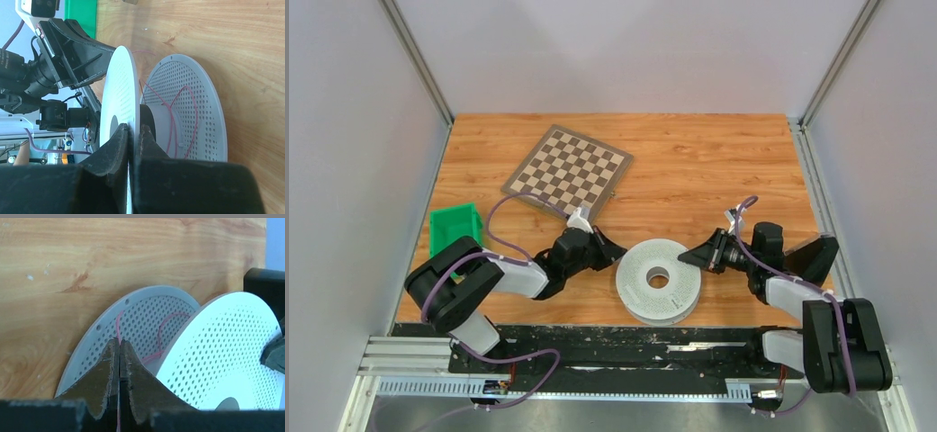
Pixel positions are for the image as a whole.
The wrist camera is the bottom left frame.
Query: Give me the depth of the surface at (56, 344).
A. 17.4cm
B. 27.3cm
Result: A
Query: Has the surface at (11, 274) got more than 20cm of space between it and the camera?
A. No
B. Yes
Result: A
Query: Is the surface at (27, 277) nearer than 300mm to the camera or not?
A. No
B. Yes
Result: B
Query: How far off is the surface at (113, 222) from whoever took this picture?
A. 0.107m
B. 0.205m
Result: B
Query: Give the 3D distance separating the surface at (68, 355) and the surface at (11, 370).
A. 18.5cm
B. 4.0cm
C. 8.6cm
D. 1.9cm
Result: B
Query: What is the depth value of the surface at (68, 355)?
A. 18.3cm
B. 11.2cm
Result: A
